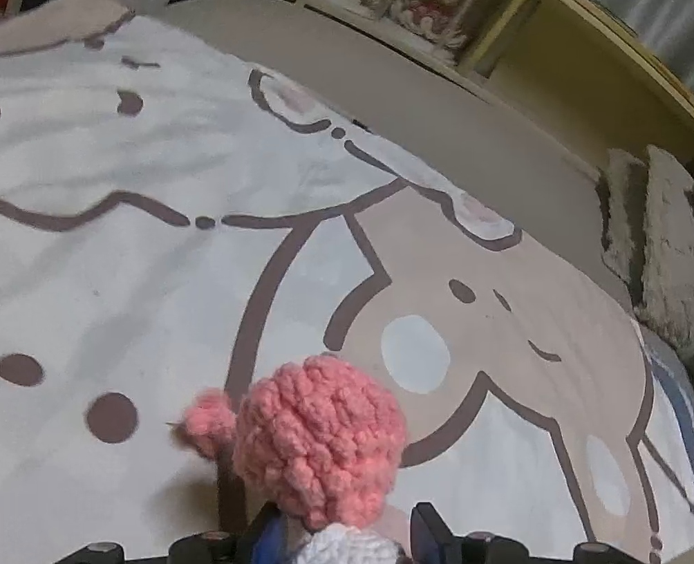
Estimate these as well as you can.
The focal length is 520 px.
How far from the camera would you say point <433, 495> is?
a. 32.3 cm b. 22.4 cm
b. 22.4 cm
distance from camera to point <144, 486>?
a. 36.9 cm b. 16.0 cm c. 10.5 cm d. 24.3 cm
b. 16.0 cm
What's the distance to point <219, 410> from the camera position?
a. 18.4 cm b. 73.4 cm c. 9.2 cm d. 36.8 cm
a. 18.4 cm
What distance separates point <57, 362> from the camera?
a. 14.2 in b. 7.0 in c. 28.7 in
b. 7.0 in
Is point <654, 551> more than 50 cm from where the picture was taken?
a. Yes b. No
b. No
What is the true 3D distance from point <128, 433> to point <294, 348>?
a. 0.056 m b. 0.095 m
b. 0.095 m
